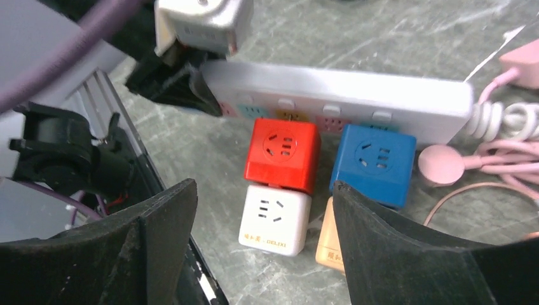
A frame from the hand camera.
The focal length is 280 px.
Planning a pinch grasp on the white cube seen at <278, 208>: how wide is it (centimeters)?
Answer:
about 5.9 centimeters
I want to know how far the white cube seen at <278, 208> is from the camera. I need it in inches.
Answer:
about 9.8 inches
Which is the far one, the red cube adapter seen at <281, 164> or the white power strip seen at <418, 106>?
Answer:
the red cube adapter
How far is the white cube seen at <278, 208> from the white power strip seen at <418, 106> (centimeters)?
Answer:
about 14.2 centimeters
